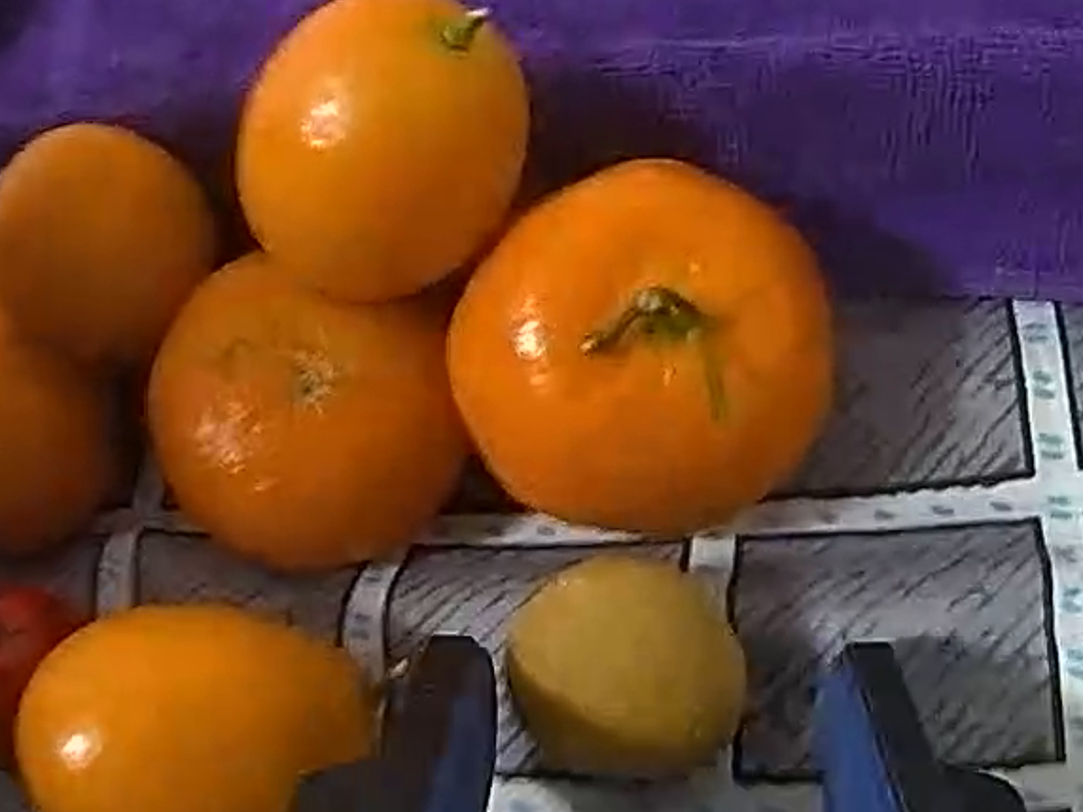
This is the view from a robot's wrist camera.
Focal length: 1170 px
If the image were rotated by two quarter turns, would the small red fruit at (4, 633) sit on the left or right?

right

Is the oval orange fruit at (646, 326)'s center x pixel coordinate less than the small red fruit at (4, 633)'s?

no

